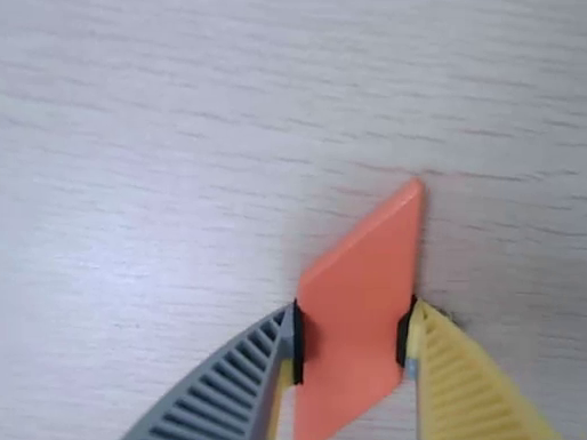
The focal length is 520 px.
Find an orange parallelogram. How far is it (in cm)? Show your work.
Pixel: (353, 295)
Edges: (303, 313), (397, 323)
Apparent size = √((397 − 303)² + (323 − 313)²) = 95 px
Physical size ≈ 2.1 cm
Depth = focal length × physical size ÷ apparent size = 520 × 2.1 ÷ 95 = 11.5 cm
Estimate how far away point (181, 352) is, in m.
0.119
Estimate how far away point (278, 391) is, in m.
0.102
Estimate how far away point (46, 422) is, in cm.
12.6
